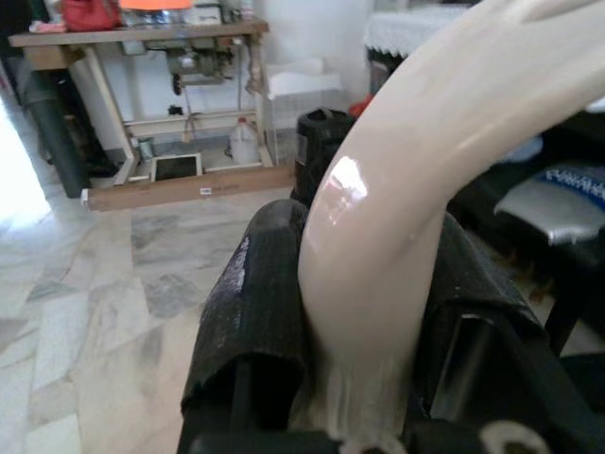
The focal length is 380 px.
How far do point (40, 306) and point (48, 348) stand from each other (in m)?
0.206

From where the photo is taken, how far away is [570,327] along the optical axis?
801 mm

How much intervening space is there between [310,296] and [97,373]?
1.156m

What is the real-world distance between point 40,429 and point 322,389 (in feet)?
3.685

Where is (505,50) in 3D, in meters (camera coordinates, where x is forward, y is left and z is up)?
(0.065, -0.035, 0.029)

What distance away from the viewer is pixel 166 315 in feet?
3.833

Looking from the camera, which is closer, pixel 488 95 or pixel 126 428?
pixel 488 95

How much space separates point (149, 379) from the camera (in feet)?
3.228

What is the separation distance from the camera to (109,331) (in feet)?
3.688

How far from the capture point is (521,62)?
63mm

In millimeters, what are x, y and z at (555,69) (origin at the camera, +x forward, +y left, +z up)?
(60, -40, 24)

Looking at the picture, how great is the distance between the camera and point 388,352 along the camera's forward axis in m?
0.063

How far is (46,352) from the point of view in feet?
3.512

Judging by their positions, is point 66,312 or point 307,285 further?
point 66,312

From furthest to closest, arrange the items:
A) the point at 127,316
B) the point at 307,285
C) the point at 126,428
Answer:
the point at 127,316, the point at 126,428, the point at 307,285

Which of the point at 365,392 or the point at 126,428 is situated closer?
the point at 365,392

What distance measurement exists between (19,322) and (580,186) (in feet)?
4.982

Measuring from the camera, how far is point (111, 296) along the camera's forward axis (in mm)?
1250

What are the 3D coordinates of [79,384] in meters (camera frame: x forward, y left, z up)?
(0.982, 0.573, -0.418)

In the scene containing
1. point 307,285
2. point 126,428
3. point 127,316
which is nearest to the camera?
point 307,285

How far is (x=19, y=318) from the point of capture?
1.185 m

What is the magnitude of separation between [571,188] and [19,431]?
1311 mm

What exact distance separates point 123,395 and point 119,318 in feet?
0.920
